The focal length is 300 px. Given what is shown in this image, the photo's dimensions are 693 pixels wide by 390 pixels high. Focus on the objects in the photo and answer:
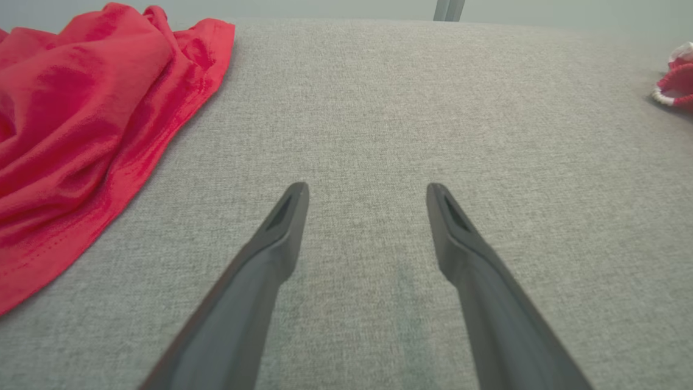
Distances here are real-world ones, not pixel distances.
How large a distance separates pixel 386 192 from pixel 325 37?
0.571 feet

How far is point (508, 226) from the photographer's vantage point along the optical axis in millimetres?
143

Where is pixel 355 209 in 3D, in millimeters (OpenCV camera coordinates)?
(5, 7, 145)

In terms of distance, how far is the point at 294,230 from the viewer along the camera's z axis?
9.0cm

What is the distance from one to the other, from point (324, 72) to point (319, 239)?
137 mm

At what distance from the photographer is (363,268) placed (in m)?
0.128

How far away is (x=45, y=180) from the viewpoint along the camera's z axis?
0.392 ft

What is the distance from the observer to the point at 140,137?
15.5cm

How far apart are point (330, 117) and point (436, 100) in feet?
0.249

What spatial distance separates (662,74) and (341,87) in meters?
0.313

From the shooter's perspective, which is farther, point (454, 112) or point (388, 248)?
point (454, 112)

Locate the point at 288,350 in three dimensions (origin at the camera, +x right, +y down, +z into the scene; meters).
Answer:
(-0.021, 0.056, 0.111)

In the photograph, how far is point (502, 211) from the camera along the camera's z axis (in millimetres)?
148

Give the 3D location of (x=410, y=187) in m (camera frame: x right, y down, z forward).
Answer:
(0.034, -0.004, 0.154)

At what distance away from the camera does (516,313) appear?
64mm

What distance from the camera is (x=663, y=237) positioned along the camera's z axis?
142mm

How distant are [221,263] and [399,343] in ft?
0.254

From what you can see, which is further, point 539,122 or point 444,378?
point 539,122

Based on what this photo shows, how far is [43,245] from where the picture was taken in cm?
12.0

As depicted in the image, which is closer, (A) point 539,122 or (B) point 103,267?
(B) point 103,267

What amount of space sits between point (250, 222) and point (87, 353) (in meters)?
0.072
